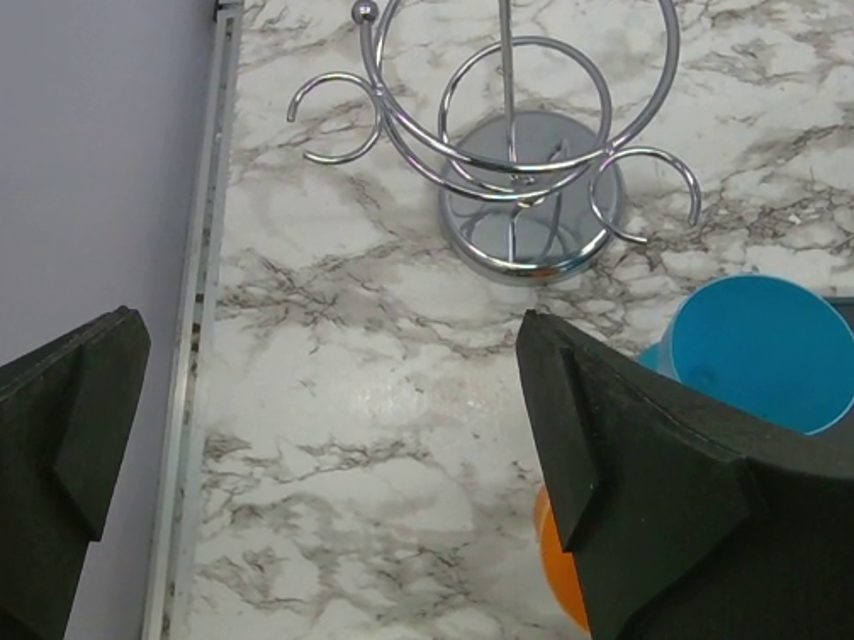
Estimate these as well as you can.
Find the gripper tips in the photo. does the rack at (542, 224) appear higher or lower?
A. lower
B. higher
B
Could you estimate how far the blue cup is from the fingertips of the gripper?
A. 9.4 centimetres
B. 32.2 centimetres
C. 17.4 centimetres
B
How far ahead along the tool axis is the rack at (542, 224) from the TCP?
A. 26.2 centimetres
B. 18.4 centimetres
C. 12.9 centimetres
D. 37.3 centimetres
A
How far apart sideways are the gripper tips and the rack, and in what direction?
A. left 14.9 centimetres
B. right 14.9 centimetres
B
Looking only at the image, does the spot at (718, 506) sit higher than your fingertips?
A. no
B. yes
A
